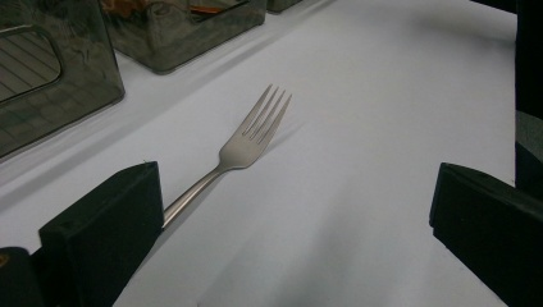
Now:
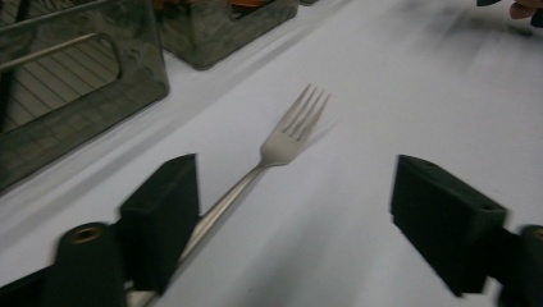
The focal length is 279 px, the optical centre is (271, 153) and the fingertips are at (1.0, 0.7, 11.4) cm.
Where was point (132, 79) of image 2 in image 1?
[79, 81]
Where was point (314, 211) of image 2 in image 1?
[274, 216]
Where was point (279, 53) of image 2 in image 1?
[245, 58]
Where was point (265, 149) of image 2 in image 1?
[224, 152]
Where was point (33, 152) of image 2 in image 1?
out of view
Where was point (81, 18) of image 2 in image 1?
[12, 10]
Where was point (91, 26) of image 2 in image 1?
[24, 18]
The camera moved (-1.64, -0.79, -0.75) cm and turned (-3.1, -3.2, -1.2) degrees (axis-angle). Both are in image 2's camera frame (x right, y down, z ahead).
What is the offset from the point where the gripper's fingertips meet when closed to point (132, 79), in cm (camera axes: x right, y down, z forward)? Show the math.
In image 1: (79, 81)
Lens distortion: small
With the camera's turn undone = (79, 81) rotated by (3.1, 3.2, 1.2) degrees = (100, 64)
Disparity in x = 100 - 132 = -32 px
Pixels from centre = 100 - 271 = -171 px
Depth = (focal length × move right - pixels from centre × move ahead) / disparity = (279 × (-1.64) - (-171) × (-0.75)) / (-32) = (-457.56 - 128.25) / (-32) = -585.81 / (-32) = 18.3 cm
Right of the camera = (x - centre x) × depth / focal length = (132 - 271) × 18.3 / 279 = -9.1 cm
Down from the camera = (y - centre y) × depth / focal length = (79 - 153) × 18.3 / 279 = -4.9 cm
From the fingertips = (right, down, depth) - fingertips = (-9.1, -4.9, 18.3) - (1.0, 0.7, 11.4) = (-10.1, -5.6, 6.9) cm
Would closing now pinch that exact spot? no
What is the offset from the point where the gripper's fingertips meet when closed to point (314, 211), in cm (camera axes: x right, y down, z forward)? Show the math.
In image 1: (274, 216)
Lens distortion: small
With the camera's turn undone = (274, 216) rotated by (3.1, 3.2, 1.2) degrees = (288, 201)
Disparity in x = 288 - 314 = -26 px
Pixels from centre = 288 - 271 = 17 px
Depth = (focal length × move right - pixels from centre × move ahead) / disparity = (279 × (-1.64) - 17 × (-0.75)) / (-26) = (-457.56 - (-12.75)) / (-26) = -444.81 / (-26) = 17.1 cm
Right of the camera = (x - centre x) × depth / focal length = (314 - 271) × 17.1 / 279 = 2.6 cm
Down from the camera = (y - centre y) × depth / focal length = (211 - 153) × 17.1 / 279 = 3.6 cm
From the fingertips = (right, down, depth) - fingertips = (2.6, 3.6, 17.1) - (1.0, 0.7, 11.4) = (1.6, 2.9, 5.7) cm
Would closing now pinch that exact spot? no
